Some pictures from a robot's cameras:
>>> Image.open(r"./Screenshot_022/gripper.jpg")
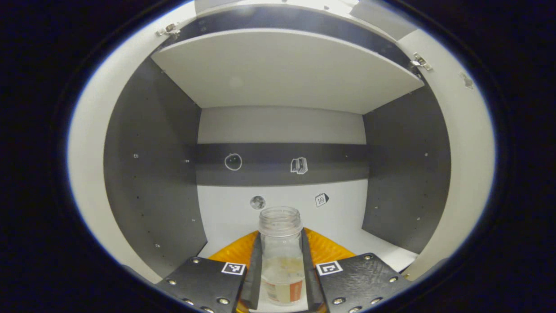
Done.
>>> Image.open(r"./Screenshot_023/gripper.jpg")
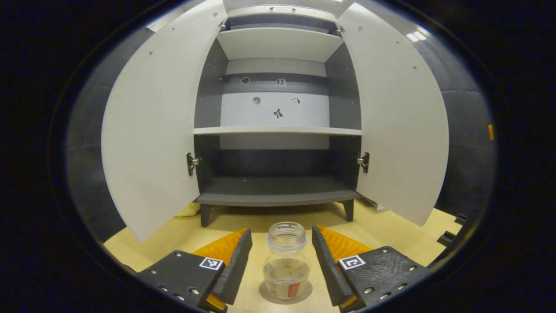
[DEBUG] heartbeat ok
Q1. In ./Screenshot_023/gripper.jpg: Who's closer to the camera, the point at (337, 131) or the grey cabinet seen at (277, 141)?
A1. Of the point at (337, 131) and the grey cabinet seen at (277, 141), the camera is closer to the point at (337, 131).

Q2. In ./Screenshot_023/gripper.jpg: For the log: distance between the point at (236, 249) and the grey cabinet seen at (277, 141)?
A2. Going straight from the point at (236, 249) to the grey cabinet seen at (277, 141) covers 21.2 inches.

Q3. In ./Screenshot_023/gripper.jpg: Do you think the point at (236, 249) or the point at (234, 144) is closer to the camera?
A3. Weighing the point at (236, 249) against the point at (234, 144) for camera distance, the nearer is the point at (236, 249).

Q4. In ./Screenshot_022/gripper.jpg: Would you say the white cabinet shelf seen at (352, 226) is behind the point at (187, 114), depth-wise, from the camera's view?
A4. yes

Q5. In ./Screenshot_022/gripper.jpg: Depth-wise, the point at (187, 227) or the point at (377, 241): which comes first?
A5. When the point at (187, 227) and the point at (377, 241) are compared by distance to the camera, the closer is the point at (187, 227).

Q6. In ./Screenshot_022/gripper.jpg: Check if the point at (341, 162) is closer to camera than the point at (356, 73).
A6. no

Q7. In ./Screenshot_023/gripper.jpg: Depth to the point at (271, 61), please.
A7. Along the camera's viewing axis, the point at (271, 61) is 22.5 inches out.

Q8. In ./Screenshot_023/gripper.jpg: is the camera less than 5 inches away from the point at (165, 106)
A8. no

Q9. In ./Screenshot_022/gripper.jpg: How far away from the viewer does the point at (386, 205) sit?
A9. The distance from the camera to the point at (386, 205) is 11.5 inches.

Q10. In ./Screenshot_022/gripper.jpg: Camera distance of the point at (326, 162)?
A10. Judging by eye, the point at (326, 162) is 14.9 inches from the camera.

